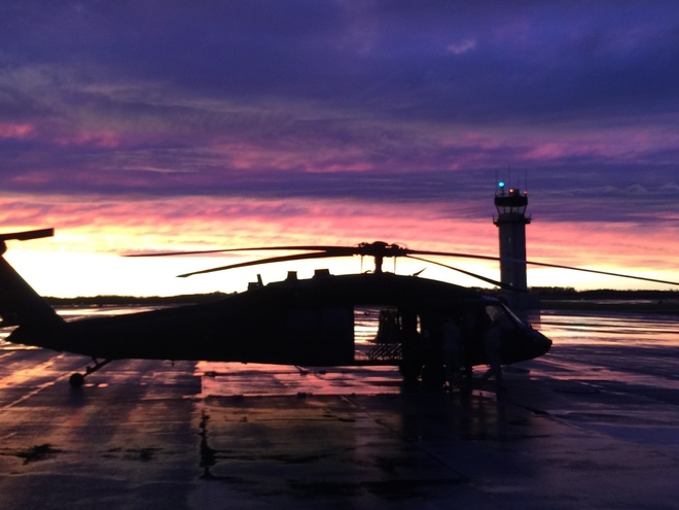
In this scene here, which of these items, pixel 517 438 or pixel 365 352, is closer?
pixel 517 438

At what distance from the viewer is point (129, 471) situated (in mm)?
12759

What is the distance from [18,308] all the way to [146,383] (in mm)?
4389

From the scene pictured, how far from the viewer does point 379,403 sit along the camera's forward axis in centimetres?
2085

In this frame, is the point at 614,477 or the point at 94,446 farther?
the point at 94,446

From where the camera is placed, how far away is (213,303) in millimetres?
23607

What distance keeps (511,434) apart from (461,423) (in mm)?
1536

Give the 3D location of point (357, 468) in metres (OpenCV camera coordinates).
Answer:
(0.26, 3.09, 13.03)

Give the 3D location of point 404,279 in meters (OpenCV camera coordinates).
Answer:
(1.69, 0.64, 23.05)

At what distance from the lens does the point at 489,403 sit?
2087 cm

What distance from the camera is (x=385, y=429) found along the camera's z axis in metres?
16.8

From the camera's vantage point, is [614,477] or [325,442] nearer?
[614,477]

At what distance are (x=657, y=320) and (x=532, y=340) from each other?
54686 mm

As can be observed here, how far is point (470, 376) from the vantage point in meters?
24.0

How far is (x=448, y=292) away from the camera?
23.5 m

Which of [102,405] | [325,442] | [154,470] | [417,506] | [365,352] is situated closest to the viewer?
[417,506]

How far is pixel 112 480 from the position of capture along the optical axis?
1212cm

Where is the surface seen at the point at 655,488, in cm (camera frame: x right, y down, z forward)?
(408, 301, 1164)

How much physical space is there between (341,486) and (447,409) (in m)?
8.39

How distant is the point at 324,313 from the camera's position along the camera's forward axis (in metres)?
22.7

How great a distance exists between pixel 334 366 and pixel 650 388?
27.6 ft

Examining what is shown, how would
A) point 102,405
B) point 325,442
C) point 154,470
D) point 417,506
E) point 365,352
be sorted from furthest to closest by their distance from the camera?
point 365,352 → point 102,405 → point 325,442 → point 154,470 → point 417,506

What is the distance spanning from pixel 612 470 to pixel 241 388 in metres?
13.3
